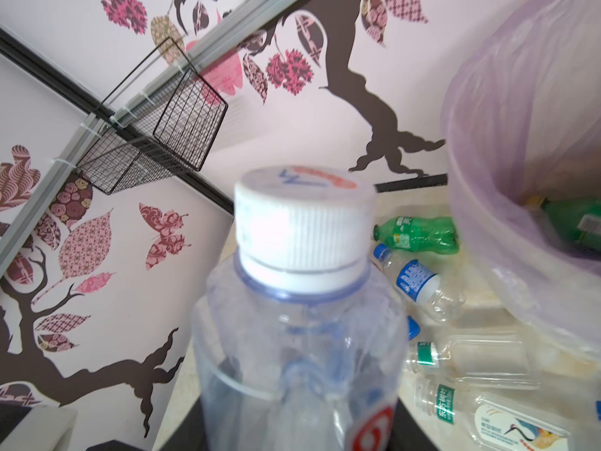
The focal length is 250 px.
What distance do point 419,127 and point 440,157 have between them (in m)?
0.085

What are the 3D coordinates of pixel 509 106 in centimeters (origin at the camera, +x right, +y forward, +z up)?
(22.8, 27.5, 12.2)

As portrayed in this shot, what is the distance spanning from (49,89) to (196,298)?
0.618m

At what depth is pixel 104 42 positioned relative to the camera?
0.450m

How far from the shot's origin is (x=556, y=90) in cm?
27.2

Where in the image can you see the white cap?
[303, 223]

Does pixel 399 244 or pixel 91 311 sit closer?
pixel 399 244

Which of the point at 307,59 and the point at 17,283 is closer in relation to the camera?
the point at 307,59

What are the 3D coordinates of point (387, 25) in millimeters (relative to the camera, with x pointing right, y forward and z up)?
(122, 347, 264)

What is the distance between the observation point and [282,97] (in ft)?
1.599

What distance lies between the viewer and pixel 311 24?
36.4cm

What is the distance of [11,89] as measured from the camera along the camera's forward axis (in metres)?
0.491

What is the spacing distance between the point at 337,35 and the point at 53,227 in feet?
2.246

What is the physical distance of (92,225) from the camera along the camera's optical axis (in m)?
0.606

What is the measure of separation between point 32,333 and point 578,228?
38.37 inches

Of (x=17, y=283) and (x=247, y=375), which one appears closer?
(x=247, y=375)

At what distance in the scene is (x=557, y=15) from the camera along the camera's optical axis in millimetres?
220

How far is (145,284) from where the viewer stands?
700 millimetres
